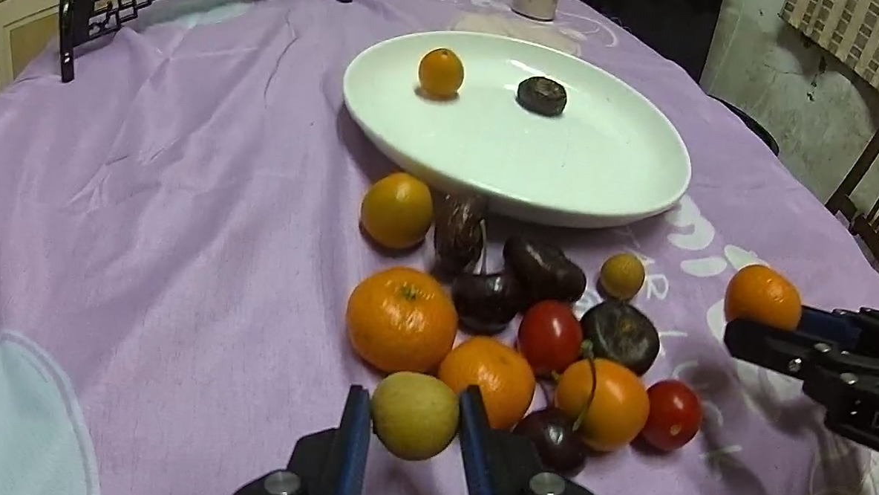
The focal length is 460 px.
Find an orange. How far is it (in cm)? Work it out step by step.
Position in the image: (488, 365)
Opposite edges: (458, 346), (527, 409)
Apparent size = √((527 - 458)² + (409 - 346)²) = 93 px
Actual size ≈ 3.6 cm
Distance from the camera = focal length × actual size / apparent size = 460 × 3.6 / 93 = 17.8 cm
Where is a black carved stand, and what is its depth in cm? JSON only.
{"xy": [96, 6], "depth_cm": 38.1}
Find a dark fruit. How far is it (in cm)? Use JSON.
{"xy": [620, 334], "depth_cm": 19.1}
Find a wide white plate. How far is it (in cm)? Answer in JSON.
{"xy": [603, 163], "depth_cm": 30.7}
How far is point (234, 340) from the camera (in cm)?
18.5
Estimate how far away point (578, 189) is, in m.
0.281
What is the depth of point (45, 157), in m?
0.260
